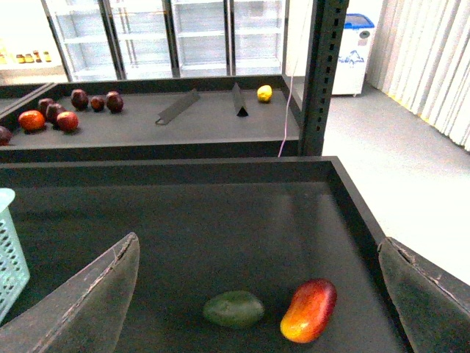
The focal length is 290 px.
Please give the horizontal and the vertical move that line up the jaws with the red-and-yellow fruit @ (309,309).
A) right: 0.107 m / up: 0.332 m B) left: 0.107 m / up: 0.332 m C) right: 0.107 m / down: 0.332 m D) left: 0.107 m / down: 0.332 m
C)

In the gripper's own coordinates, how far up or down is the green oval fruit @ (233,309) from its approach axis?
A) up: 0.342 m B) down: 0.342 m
B)

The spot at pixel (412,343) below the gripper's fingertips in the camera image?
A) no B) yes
B)

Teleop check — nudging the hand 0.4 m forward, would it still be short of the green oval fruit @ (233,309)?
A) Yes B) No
B)

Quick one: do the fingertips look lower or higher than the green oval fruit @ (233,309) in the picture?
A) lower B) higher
B)

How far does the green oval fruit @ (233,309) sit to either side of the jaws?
Left: 0.011 m.

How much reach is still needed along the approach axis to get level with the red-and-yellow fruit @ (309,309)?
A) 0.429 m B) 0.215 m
B)

